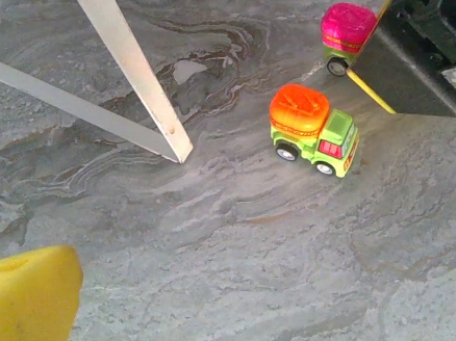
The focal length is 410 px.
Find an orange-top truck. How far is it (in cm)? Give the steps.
Location: (312, 131)
Edges: (270, 114), (356, 145)
Apparent size = sqrt((356 - 270)^2 + (145 - 114)^2) = 91 px
Physical size: about 5.0 cm
Depth = focal length * physical size / apparent size = 410 * 5.0 / 91 = 22.5 cm
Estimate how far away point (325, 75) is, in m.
0.264
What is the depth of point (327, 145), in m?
0.210
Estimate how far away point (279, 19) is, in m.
0.292
